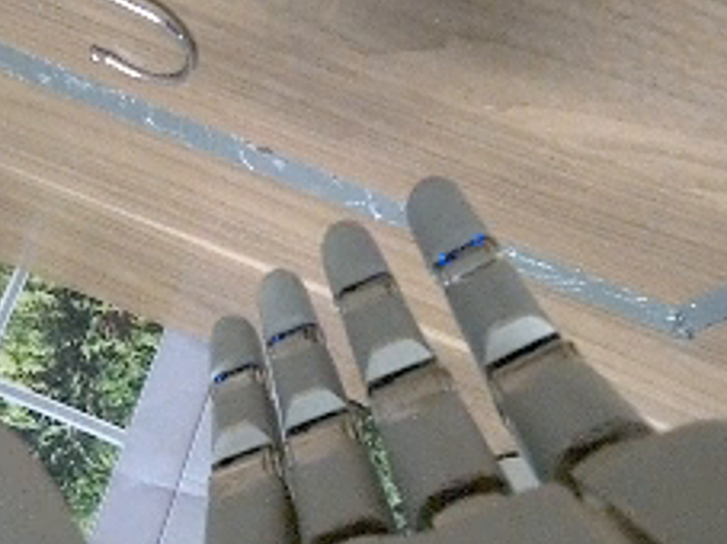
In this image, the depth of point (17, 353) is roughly 19.2in.
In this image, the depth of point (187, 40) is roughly 9.4in.
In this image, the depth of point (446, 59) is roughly 8.8in.
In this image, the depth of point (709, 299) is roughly 11.8in.
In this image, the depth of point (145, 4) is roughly 9.0in.
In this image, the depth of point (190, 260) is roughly 15.8in.
